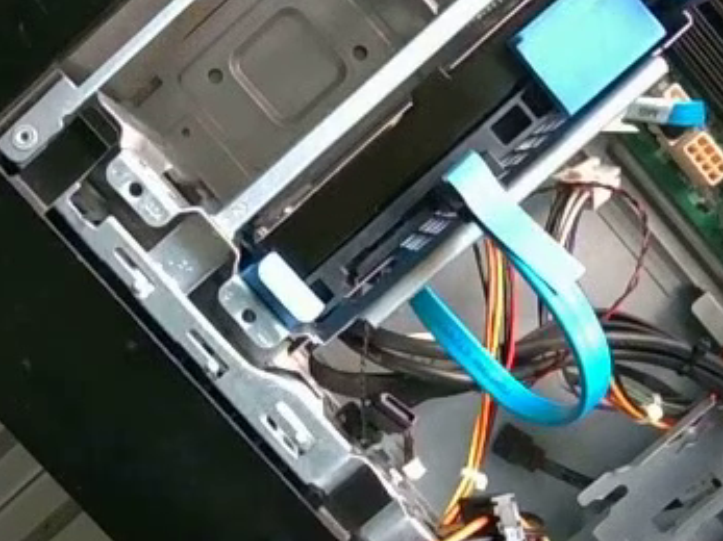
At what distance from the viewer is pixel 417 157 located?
182 mm

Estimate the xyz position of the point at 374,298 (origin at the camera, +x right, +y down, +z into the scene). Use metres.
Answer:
(0.002, 0.006, 0.189)

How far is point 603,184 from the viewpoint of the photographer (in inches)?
12.73

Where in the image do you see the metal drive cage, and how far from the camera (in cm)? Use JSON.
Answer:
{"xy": [290, 78], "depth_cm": 32.5}

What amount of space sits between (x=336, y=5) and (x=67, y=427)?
0.220 metres

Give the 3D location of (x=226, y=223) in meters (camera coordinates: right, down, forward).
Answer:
(-0.029, -0.010, 0.176)

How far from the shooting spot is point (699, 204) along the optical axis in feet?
1.099

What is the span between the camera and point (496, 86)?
0.598ft

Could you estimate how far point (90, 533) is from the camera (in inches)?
13.23

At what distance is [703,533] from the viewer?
0.354 m

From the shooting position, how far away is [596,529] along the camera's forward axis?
29.8cm

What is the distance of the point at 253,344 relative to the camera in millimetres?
176

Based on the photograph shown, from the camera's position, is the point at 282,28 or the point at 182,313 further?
the point at 282,28

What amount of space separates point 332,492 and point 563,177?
19.4 centimetres

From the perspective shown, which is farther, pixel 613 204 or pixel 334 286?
pixel 613 204

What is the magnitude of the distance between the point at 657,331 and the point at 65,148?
8.79 inches

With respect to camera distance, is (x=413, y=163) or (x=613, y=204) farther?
(x=613, y=204)

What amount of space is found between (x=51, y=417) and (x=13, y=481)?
202mm
